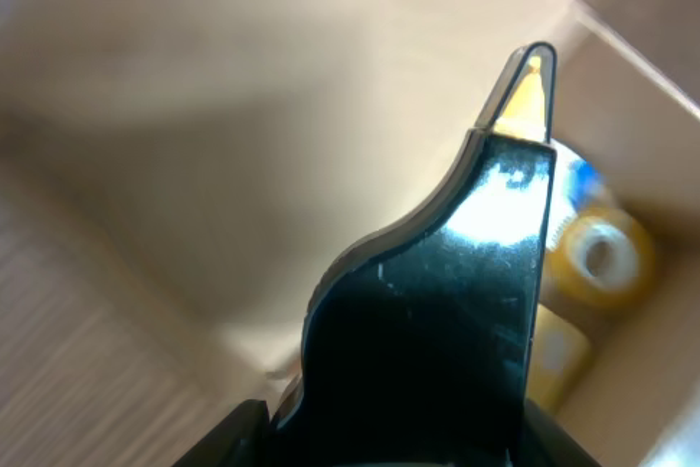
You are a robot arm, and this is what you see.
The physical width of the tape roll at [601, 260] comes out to 5.9 centimeters.
